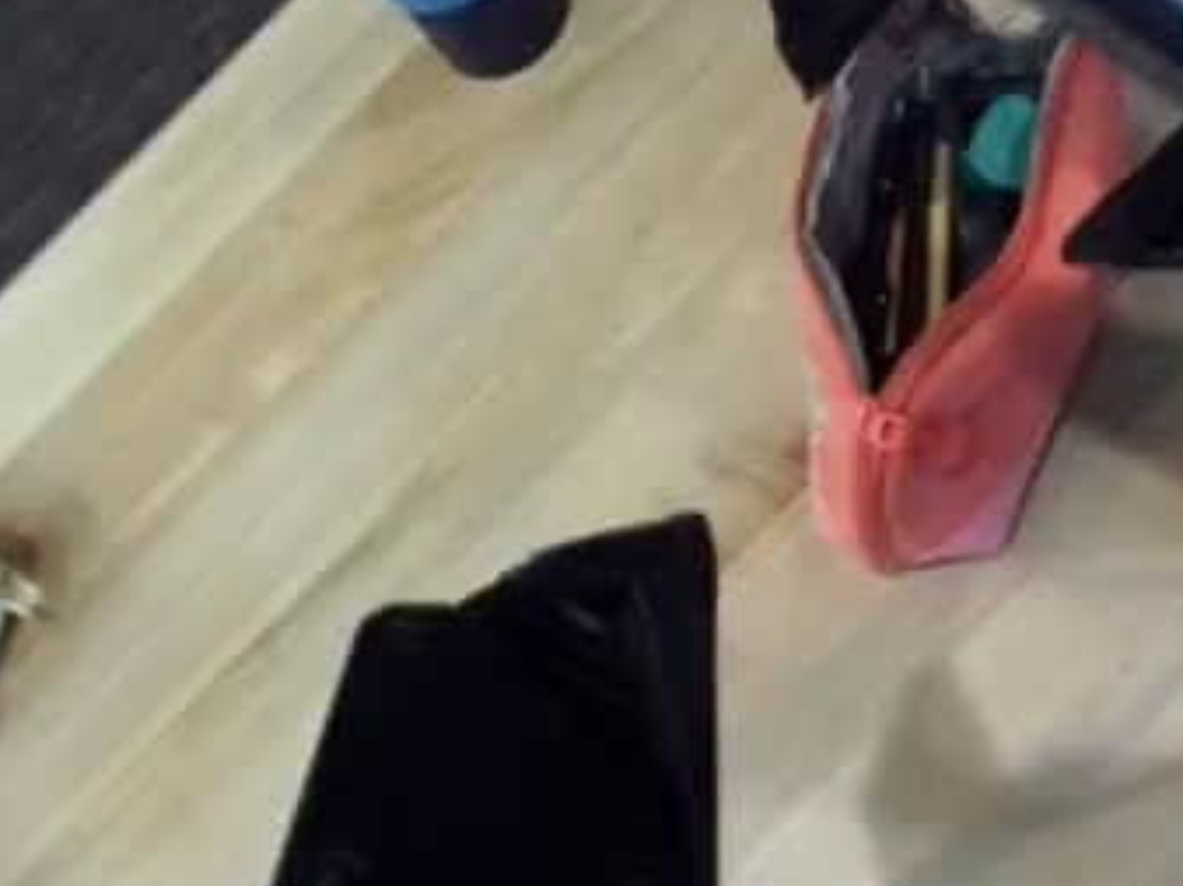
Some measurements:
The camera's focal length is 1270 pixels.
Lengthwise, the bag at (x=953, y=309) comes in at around 224 mm.
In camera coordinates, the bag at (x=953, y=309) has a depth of 446 mm.
